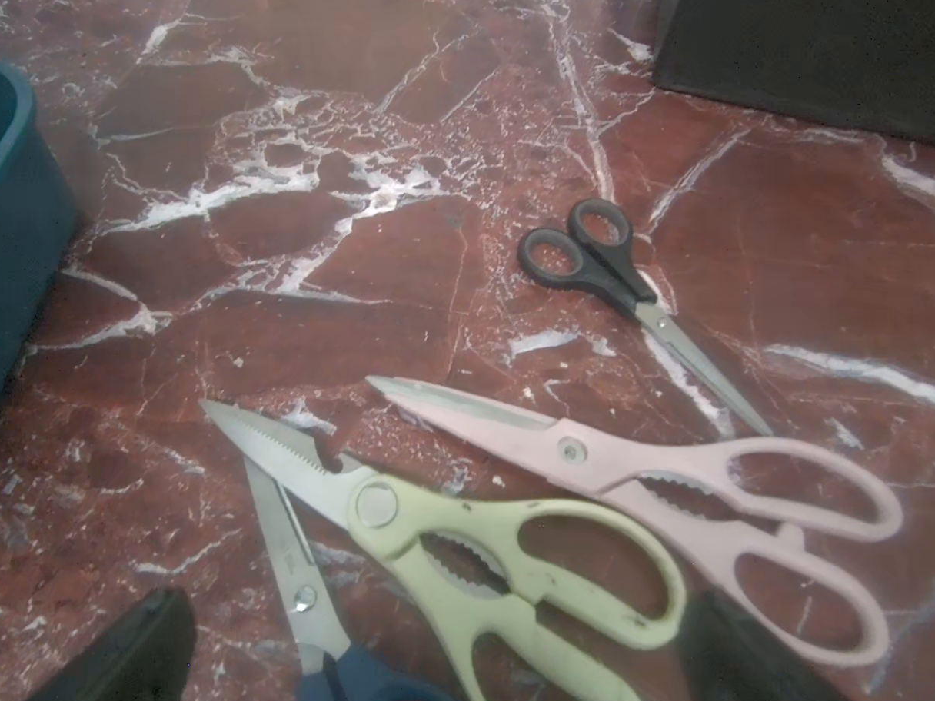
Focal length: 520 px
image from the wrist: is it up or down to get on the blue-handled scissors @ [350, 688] Looks like down.
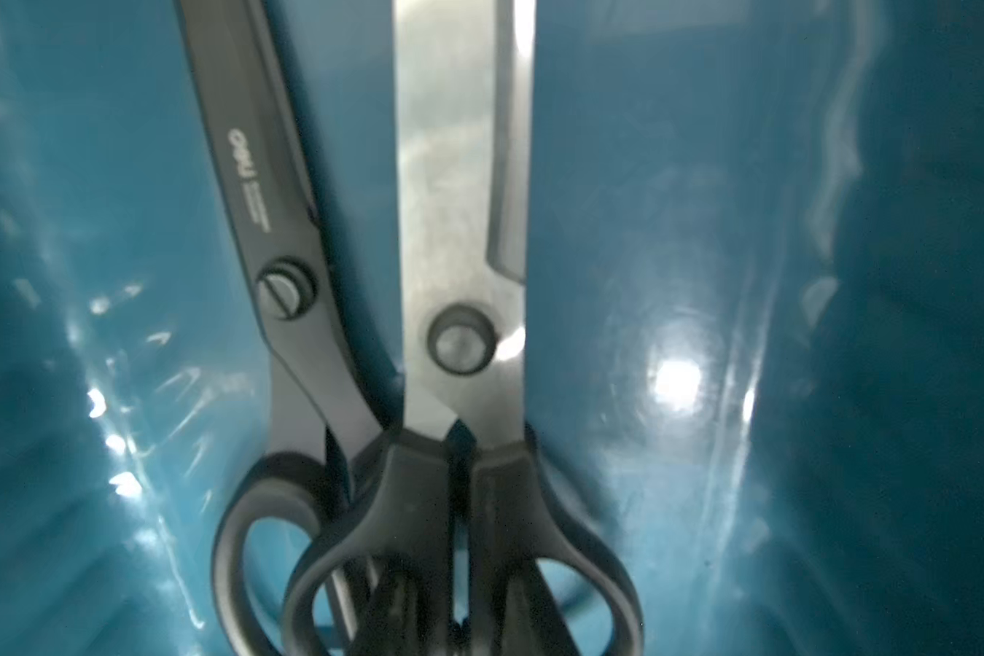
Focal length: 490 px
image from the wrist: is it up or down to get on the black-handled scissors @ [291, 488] Looks like up.
